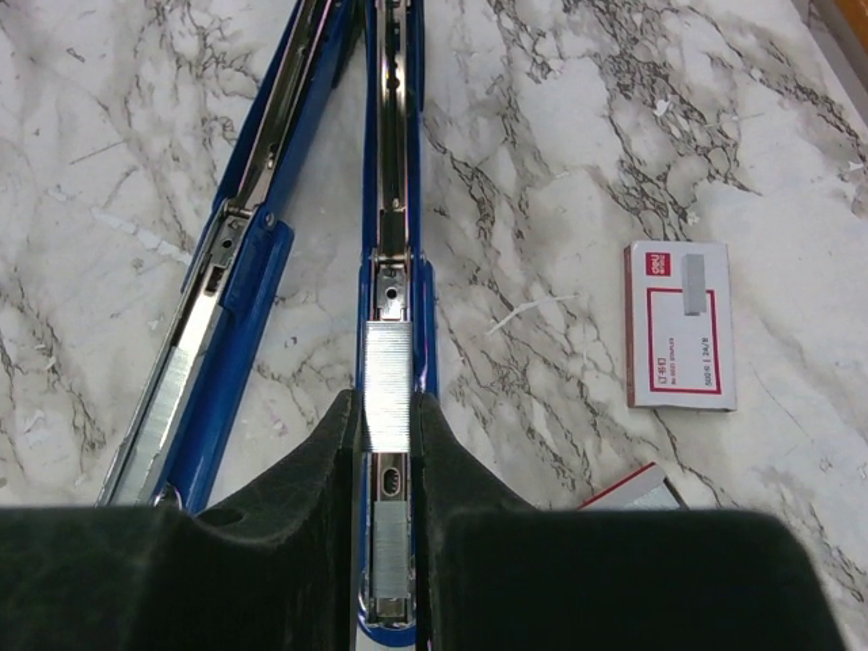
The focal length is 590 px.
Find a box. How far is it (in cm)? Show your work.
Location: (680, 339)
Endpoints: (679, 241), (681, 405)
Apparent size = √((681 - 679)² + (405 - 241)²) = 164 px
Actual size ≈ 6.7 cm
Depth = focal length × actual size / apparent size = 590 × 6.7 / 164 = 24.1 cm
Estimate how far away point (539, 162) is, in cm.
26.6
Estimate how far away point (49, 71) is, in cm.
29.9
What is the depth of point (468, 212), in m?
0.26
